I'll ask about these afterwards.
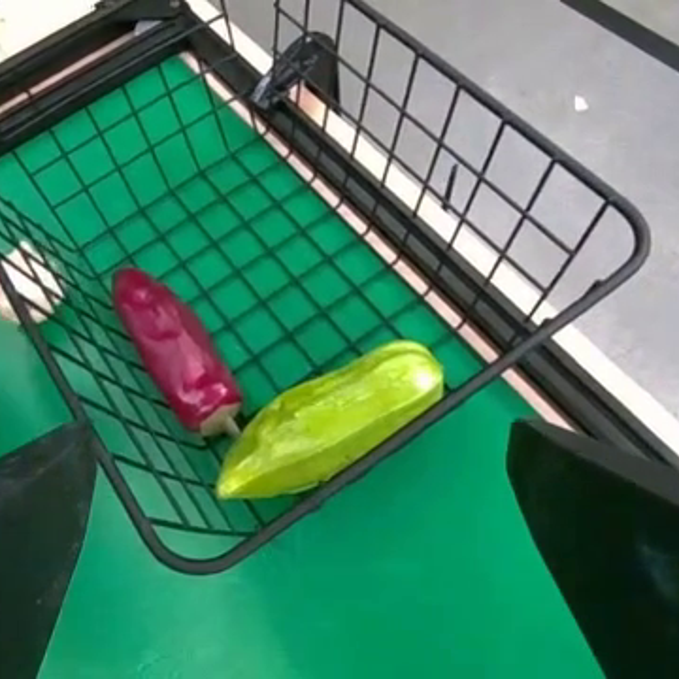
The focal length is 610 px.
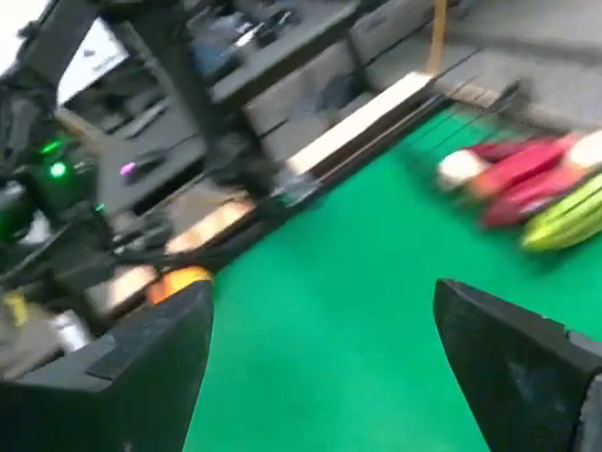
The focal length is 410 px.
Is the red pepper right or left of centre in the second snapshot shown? Right
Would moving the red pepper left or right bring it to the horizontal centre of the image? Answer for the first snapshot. Right
